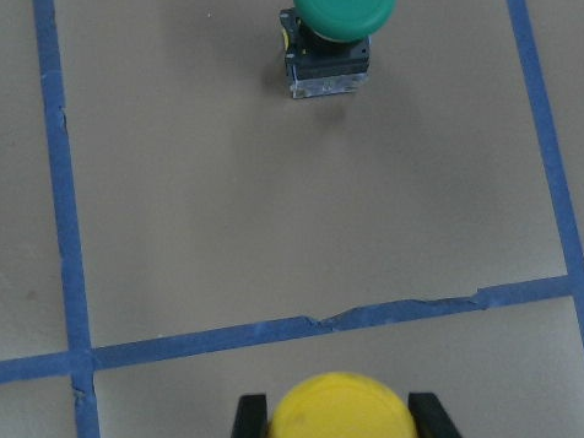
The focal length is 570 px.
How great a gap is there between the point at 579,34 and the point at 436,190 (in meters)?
0.11

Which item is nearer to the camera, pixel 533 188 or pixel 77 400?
pixel 77 400

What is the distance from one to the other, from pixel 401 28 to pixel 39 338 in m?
0.23

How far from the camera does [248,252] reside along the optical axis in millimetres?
269

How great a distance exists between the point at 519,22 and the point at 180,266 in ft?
0.69

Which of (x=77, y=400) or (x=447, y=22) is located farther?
(x=447, y=22)

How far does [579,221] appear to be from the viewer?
0.28 metres

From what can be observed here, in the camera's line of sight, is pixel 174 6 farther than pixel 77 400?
Yes

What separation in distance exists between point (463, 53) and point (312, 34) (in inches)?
4.02

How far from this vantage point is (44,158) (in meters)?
0.27

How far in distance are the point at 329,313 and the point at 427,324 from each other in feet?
0.15

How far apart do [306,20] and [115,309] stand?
0.500 feet

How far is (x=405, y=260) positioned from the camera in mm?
273

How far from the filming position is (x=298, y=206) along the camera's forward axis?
10.77 inches

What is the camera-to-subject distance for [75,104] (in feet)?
0.90

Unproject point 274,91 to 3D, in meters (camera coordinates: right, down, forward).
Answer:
(-0.009, -0.063, 0.280)

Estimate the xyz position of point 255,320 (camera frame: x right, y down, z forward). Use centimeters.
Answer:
(-1.7, 4.7, 26.5)

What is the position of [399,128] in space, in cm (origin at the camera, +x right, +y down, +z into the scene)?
(5.3, -4.5, 28.2)

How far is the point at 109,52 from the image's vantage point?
27.8 centimetres

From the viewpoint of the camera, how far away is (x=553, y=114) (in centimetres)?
28.8

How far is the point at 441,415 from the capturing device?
0.14m
